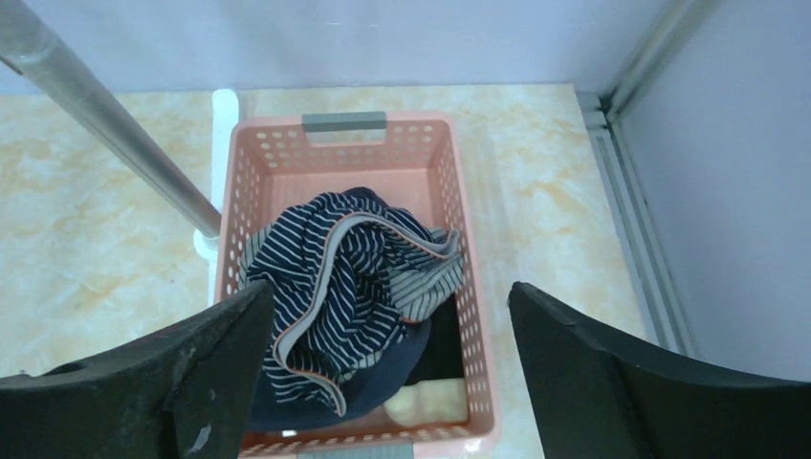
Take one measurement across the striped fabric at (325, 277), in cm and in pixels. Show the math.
Physical size: about 13.7 cm
Endpoints: (268, 225), (397, 342)
Size in pixels = sqrt((397 - 268)^2 + (342 - 225)^2) = 174 px
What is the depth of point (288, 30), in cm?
44.4
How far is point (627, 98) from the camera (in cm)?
53.3
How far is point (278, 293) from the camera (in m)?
0.306
